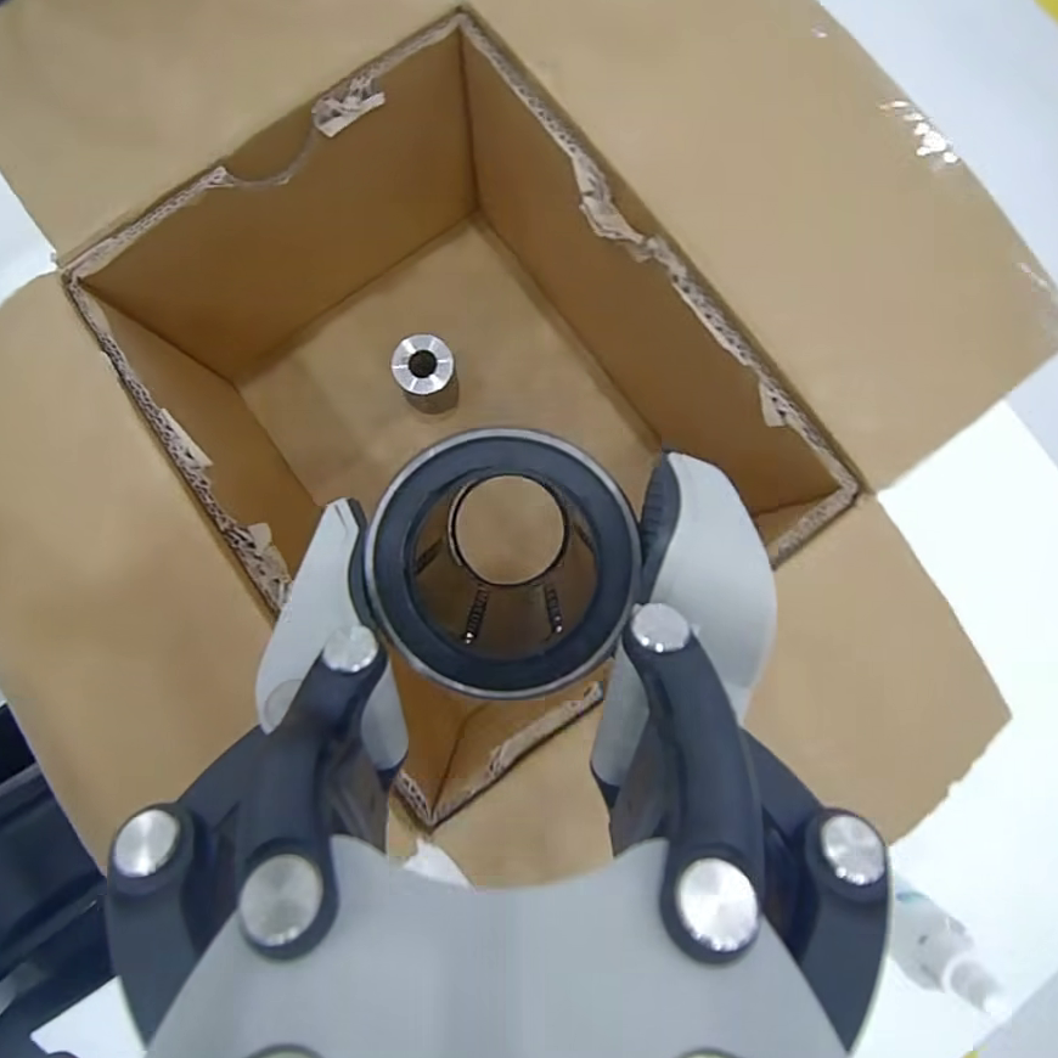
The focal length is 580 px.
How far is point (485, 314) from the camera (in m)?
0.41
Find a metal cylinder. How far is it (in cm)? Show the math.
Position in the image: (423, 363)
Endpoints: (393, 376), (455, 369)
Apparent size = sqrt((455 - 393)^2 + (376 - 369)^2) = 62 px
Actual size ≈ 3.8 cm
Distance = focal length * actual size / apparent size = 580 * 3.8 / 62 = 35.5 cm
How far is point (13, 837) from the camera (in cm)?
61.3
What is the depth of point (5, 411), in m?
0.25
